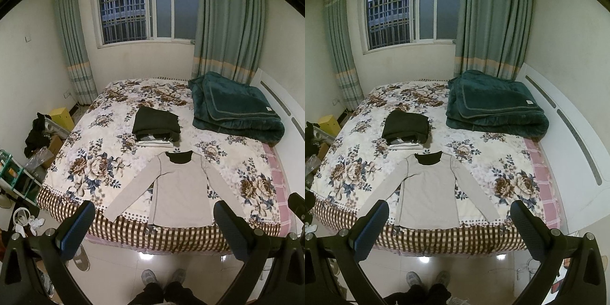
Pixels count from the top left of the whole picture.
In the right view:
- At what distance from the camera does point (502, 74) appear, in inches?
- The distance between the camera and point (502, 74) comes out to 30.4 in.
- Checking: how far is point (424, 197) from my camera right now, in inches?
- Relative to the camera, point (424, 197) sits at a depth of 11.4 in.
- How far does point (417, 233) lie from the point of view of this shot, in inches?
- Seen from the camera, point (417, 233) lies at a depth of 9.3 in.
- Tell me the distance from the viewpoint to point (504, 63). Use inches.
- Point (504, 63) sits 27.9 in from the camera.
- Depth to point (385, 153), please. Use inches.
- The range from the camera to point (385, 153) is 14.6 in.
